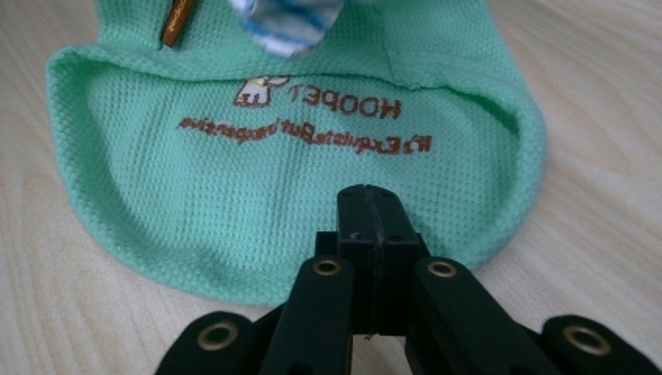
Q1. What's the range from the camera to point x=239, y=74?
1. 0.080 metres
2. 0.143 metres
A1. 2

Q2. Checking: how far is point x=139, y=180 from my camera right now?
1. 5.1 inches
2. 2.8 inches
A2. 1

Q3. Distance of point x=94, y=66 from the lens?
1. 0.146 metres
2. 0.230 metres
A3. 1

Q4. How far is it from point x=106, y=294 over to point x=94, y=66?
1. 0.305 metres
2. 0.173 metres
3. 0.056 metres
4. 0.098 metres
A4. 4

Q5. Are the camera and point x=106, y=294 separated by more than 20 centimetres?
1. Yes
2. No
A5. 2

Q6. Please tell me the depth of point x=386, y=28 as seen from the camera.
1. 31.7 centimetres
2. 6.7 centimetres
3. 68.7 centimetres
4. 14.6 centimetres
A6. 4

